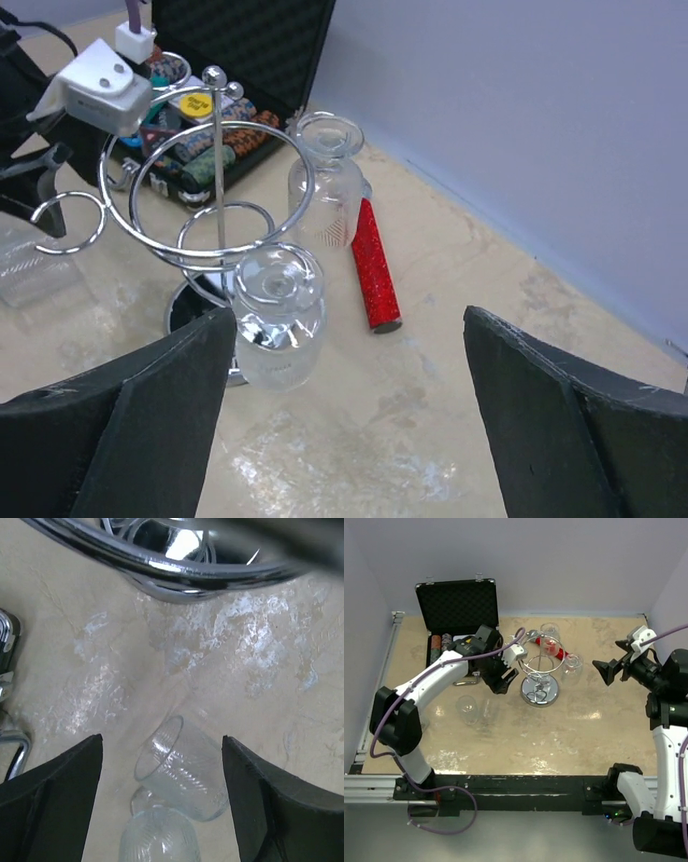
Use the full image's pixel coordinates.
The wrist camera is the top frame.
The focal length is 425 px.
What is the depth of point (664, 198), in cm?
51.6
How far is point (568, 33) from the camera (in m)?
0.481
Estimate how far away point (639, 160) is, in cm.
51.0
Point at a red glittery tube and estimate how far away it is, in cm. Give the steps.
Location: (372, 265)
Edge pixels: (356, 270), (386, 263)
Span in pixels = sqrt((386 - 356)^2 + (270 - 263)^2) = 31 px
True span: about 3.8 cm
Distance from the camera = focal length * true span / span in pixels = 425 * 3.8 / 31 = 52.1 cm
